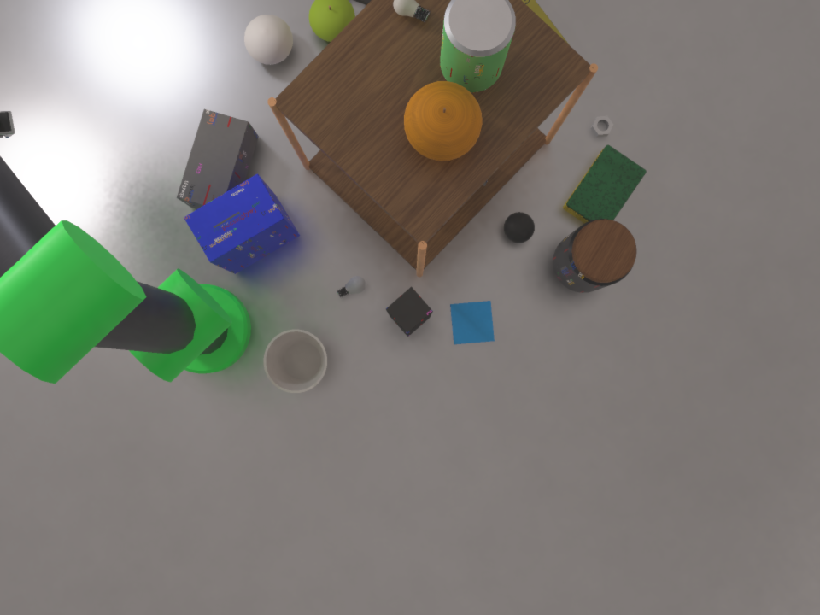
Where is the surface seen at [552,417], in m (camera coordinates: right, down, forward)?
(0.198, 0.153, 1.248)

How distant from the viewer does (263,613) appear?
4.050ft

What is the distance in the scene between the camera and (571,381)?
125.1cm

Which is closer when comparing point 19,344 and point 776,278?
point 19,344

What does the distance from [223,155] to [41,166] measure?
285mm

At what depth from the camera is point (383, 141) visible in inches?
37.00

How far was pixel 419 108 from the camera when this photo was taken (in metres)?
0.874

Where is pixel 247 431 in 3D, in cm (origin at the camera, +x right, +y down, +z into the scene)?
(-22.6, 17.3, 124.8)

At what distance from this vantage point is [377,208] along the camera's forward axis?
49.07 inches

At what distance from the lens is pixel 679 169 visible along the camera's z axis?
1266 mm

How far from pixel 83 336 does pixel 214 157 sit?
1.680 feet

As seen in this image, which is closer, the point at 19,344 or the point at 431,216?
the point at 19,344

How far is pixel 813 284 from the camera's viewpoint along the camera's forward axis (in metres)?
1.257

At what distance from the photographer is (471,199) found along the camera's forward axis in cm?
124.7

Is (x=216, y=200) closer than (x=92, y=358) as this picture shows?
Yes

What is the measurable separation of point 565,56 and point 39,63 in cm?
77.0

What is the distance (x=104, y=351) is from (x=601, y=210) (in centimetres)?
71.7
